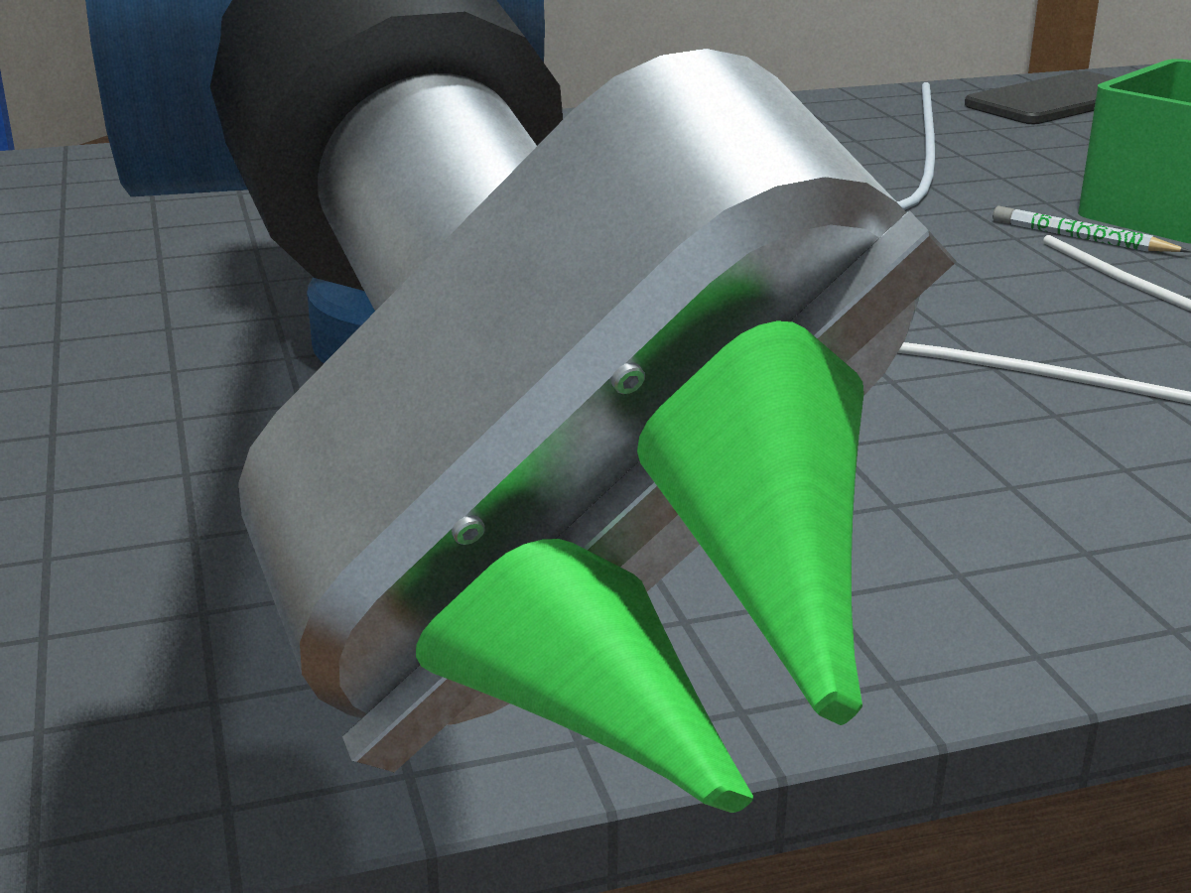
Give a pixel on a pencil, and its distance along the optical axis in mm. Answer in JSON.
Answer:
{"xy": [1083, 230], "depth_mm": 860}

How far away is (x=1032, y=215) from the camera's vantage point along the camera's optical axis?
0.875 metres

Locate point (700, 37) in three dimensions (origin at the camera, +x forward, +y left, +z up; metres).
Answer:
(3.911, -0.273, 1.067)

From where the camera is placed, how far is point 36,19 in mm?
3955

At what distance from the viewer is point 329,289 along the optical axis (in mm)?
697

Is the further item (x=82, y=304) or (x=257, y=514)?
(x=82, y=304)

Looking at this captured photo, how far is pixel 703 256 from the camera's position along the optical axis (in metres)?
0.213

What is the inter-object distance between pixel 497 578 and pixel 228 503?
1.262ft

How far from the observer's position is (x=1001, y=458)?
623mm

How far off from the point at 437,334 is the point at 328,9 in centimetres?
8.5

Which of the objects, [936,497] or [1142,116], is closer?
[936,497]

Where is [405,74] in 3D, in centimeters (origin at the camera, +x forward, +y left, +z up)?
(28.8, 3.6, 7.1)

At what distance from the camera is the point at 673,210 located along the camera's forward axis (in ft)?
0.711

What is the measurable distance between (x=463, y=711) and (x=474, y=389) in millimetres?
65

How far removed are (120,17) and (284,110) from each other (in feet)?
0.154

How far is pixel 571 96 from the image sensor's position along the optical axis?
416.7 cm

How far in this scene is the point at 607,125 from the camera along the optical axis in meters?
0.231

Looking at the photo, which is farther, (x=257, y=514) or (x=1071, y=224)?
(x=1071, y=224)
